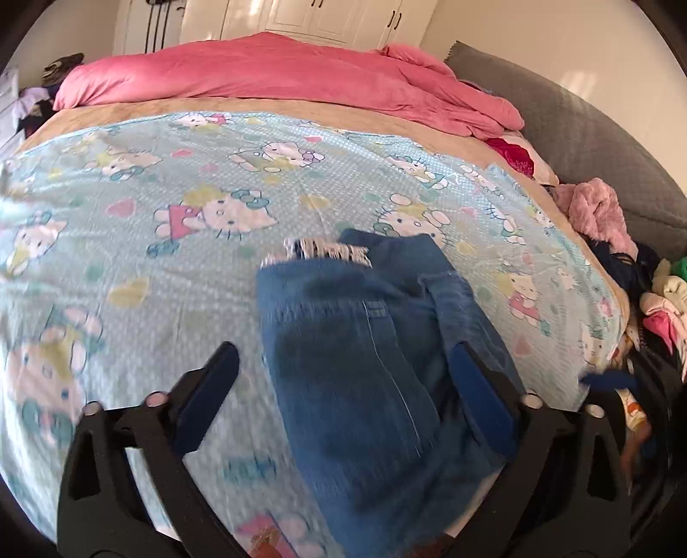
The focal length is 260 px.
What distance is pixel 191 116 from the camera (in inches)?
13.88

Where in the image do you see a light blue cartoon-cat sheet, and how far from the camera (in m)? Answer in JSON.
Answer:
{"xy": [172, 215], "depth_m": 0.214}

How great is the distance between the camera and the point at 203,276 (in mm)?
185

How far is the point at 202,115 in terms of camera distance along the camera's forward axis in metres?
0.36

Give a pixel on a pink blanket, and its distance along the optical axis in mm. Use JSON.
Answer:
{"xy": [279, 69], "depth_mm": 512}

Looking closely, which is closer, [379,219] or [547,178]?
[379,219]

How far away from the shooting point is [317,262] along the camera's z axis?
15.9 centimetres

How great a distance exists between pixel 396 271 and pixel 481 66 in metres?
2.05

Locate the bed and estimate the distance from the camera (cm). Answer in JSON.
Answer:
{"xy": [386, 119], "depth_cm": 65.3}

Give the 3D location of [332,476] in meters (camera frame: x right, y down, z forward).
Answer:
(-0.005, 0.096, 0.099)

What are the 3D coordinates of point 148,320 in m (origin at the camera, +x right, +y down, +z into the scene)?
(-0.135, 0.032, 0.145)

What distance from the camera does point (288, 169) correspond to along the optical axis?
1.040ft

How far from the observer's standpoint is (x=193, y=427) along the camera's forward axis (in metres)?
0.06

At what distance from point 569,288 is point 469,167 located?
360 millimetres

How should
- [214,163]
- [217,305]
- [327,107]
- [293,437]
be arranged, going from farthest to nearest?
1. [327,107]
2. [214,163]
3. [217,305]
4. [293,437]

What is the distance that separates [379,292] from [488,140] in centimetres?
126.9

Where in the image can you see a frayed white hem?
[322,251]

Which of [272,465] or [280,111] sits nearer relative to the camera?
[272,465]

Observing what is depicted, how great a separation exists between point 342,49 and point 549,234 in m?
1.06

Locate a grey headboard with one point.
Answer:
(580, 129)

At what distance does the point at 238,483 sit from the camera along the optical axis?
0.338 feet

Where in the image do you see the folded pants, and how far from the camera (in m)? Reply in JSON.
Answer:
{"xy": [369, 369], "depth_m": 0.128}

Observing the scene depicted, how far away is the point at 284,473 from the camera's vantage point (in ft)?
0.38
